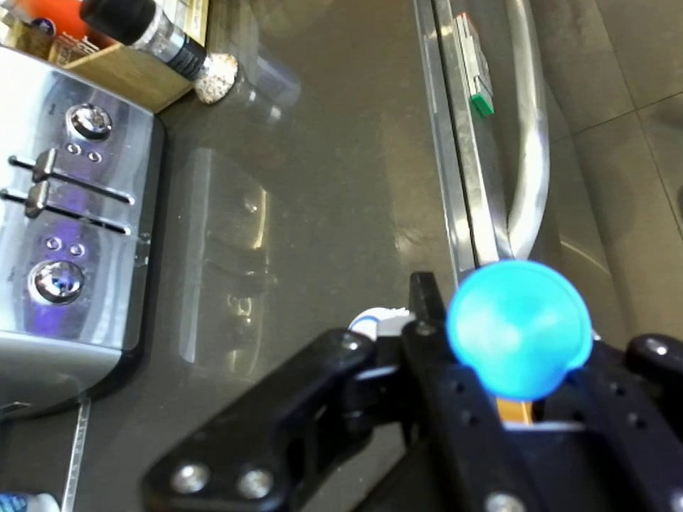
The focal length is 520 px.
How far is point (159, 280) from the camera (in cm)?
52.4
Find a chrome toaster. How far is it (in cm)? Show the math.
Pixel: (41, 148)
Opposite edges: (42, 61), (42, 412)
Size in the image = 412 − 61 = 351 px
Real size ≈ 33.0 cm
Distance from the camera = focal length × real size / size in the image = 520 × 33.0 / 351 = 48.9 cm
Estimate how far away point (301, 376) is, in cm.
10.6
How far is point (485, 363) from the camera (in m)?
0.12
